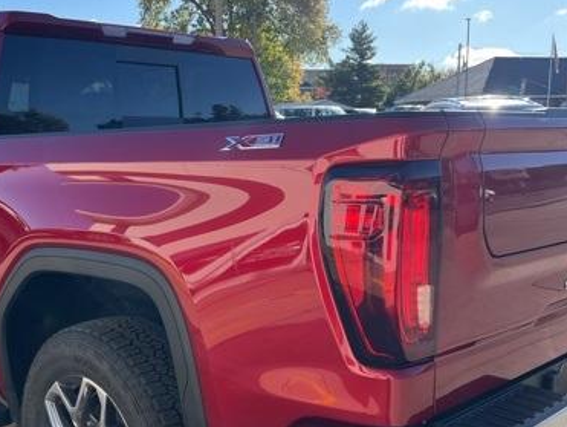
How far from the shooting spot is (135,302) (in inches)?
106

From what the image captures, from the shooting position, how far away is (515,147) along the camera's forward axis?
6.71ft

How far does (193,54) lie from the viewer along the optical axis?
3858mm

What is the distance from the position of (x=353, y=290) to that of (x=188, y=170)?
598mm

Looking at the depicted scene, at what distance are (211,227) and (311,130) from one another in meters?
0.37

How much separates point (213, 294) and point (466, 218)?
0.67 meters

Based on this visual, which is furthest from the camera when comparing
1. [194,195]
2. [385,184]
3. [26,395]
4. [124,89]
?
[124,89]

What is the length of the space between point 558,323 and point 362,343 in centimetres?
80

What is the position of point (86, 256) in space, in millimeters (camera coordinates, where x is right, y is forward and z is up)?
(-611, 2344, -132)

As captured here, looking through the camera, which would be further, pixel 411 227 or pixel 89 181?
pixel 89 181

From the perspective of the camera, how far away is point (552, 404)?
80.2 inches

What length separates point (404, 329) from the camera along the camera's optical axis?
70.8 inches

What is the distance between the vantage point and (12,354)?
9.23 ft

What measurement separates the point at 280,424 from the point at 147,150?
0.87 m

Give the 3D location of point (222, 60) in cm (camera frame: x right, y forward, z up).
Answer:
(-32, 404, 79)

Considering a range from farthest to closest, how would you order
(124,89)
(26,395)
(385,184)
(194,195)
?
1. (124,89)
2. (26,395)
3. (194,195)
4. (385,184)

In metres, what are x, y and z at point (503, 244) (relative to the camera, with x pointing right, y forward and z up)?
(0.56, 2.01, -0.08)

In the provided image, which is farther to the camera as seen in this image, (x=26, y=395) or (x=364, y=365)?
(x=26, y=395)

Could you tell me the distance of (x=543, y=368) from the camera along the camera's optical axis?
2298 mm

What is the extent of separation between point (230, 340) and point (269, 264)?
25 cm

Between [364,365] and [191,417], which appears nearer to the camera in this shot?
[364,365]

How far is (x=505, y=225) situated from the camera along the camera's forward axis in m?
2.01

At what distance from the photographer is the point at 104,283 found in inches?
103
